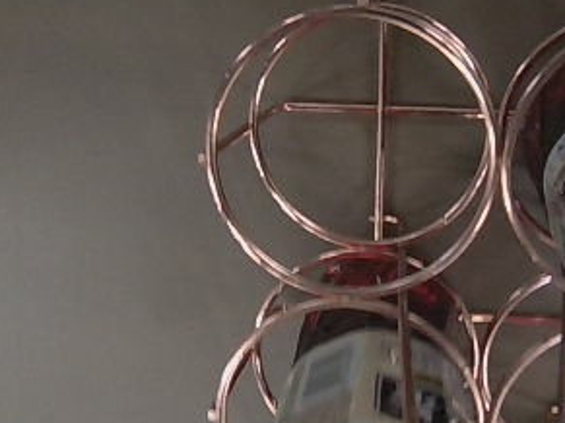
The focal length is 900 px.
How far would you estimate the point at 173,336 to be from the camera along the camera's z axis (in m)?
0.415

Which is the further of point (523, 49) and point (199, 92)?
point (199, 92)

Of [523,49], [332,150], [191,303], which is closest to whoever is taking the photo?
[523,49]

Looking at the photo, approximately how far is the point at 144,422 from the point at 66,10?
7.37 inches

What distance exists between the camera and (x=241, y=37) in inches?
14.97

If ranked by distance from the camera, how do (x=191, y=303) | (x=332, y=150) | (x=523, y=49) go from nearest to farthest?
1. (x=523, y=49)
2. (x=332, y=150)
3. (x=191, y=303)

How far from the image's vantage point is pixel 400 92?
0.371 meters

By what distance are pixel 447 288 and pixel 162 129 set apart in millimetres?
140

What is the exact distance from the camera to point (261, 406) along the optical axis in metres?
0.415

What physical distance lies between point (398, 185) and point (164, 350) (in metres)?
0.133

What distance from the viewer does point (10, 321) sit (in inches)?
16.86

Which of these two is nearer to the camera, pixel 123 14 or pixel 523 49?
pixel 523 49

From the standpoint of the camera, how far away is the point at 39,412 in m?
0.436

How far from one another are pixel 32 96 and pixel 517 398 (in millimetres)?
249

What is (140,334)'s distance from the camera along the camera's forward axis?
418 mm

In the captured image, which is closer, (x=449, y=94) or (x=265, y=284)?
(x=449, y=94)

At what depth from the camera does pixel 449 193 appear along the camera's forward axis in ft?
1.237

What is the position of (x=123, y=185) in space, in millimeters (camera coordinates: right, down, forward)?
(-69, -11, 403)

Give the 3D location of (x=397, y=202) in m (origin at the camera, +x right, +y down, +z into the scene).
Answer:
(0.049, -0.004, 0.382)

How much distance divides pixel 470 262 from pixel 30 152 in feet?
0.647

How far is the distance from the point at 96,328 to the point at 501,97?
20.9cm

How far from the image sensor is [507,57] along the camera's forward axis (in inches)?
14.22

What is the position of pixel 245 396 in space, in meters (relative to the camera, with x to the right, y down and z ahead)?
(-0.017, 0.086, 0.415)
